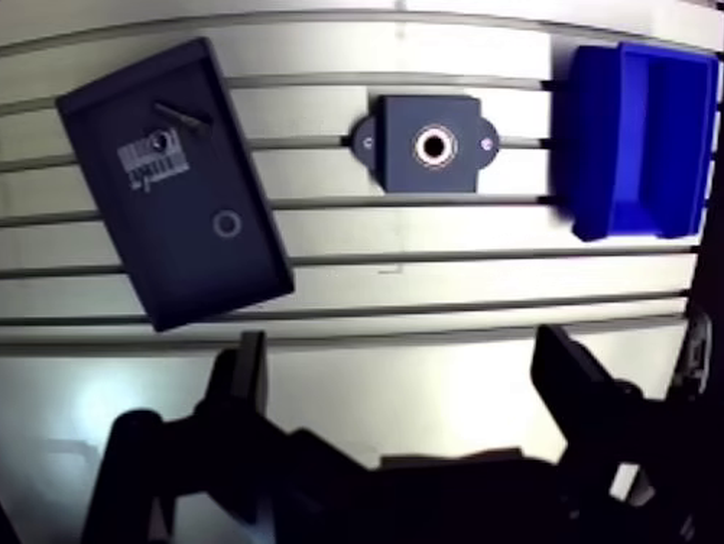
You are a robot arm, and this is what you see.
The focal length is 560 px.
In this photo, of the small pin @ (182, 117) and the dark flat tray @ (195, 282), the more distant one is the dark flat tray.
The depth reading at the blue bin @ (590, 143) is 16.6 in.
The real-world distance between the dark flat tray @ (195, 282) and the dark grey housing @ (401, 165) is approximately 7.7 in.
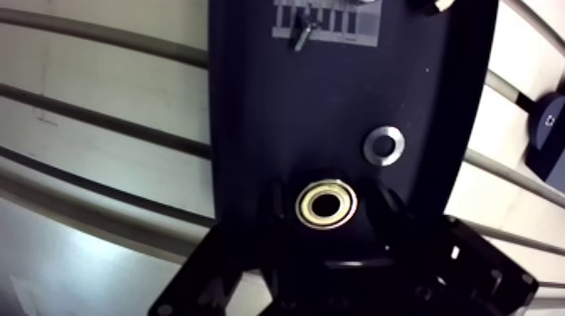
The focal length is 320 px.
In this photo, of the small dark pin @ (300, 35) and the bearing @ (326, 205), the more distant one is the bearing.
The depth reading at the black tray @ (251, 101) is 6.1 in.
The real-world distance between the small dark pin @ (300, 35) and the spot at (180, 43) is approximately 2.3 in.
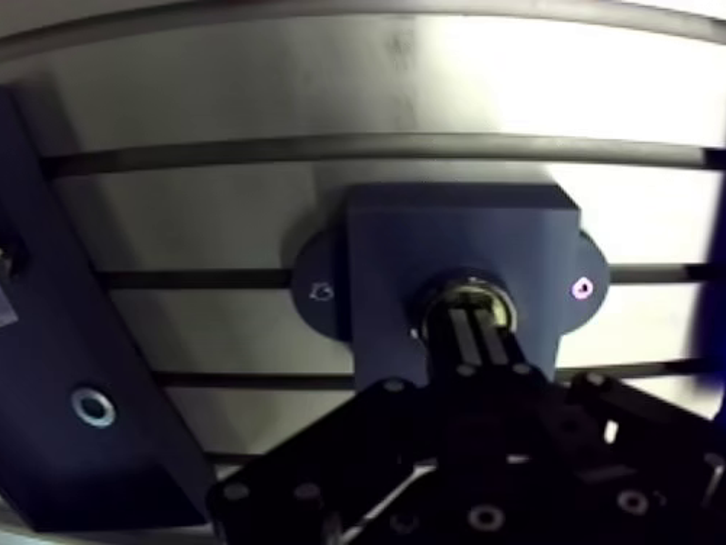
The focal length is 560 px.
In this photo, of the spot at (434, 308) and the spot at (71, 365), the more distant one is the spot at (71, 365).
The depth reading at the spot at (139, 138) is 7.2 in.
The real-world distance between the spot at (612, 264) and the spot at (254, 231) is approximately 5.4 in.
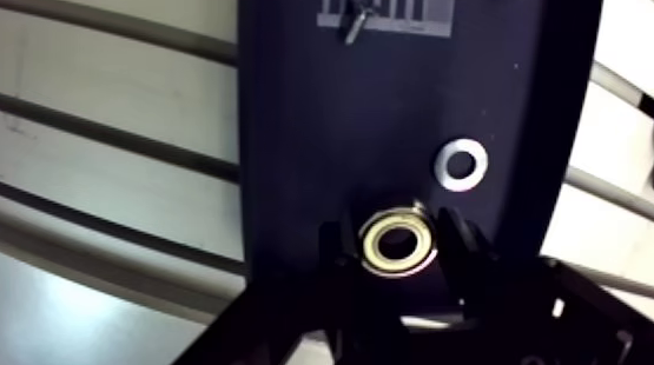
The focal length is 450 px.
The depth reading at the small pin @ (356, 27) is 6.1 in.
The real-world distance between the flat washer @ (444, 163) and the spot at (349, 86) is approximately 2.0 in.
